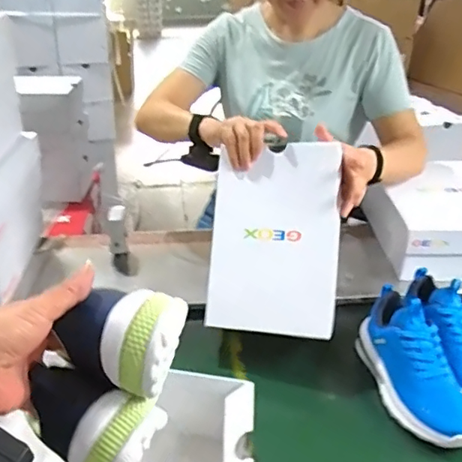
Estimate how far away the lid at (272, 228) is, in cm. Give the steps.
Opposite edges: (289, 143), (271, 333)
Actual size ≈ 29.4 cm
Size in the image = √((289 - 271)² + (333 - 143)²) = 191 px
Focal length ≈ 520 px
Depth = focal length · actual size / size in the image = 520 · 29.4 / 191 = 80.0 cm
